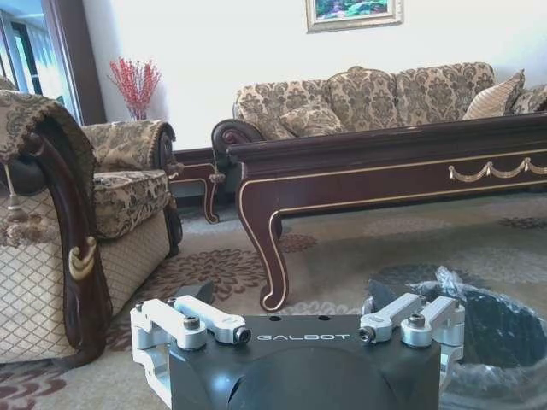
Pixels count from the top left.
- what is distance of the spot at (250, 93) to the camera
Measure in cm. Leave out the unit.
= 261.3
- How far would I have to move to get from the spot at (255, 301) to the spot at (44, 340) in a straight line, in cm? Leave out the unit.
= 57.9
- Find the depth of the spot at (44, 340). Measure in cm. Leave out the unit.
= 78.1
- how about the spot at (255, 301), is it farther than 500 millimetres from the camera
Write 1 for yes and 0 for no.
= 1
